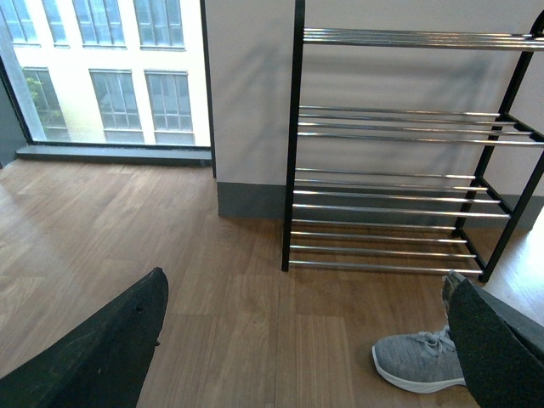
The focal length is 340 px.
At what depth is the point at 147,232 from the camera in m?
0.954

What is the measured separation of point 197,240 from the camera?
3.015 ft

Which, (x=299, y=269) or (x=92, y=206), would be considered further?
(x=92, y=206)

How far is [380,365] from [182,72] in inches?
57.96

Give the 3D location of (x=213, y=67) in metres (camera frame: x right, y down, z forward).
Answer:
(-0.129, -0.315, 0.754)

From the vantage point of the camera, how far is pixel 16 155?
1413 millimetres

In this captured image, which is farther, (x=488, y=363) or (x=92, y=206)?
(x=92, y=206)

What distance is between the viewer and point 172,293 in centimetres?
75.6

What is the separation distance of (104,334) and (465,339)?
87 millimetres

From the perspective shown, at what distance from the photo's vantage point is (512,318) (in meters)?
0.076

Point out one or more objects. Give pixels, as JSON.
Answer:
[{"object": "rack", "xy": [382, 208]}]

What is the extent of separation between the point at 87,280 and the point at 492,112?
3.348ft

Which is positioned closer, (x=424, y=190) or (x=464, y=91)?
(x=464, y=91)

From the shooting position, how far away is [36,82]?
5.246 feet

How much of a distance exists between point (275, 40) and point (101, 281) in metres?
0.672

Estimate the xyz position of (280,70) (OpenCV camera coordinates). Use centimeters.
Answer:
(2.1, -30.6, 75.2)

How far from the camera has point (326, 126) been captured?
0.765 metres

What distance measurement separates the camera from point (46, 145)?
1476 millimetres
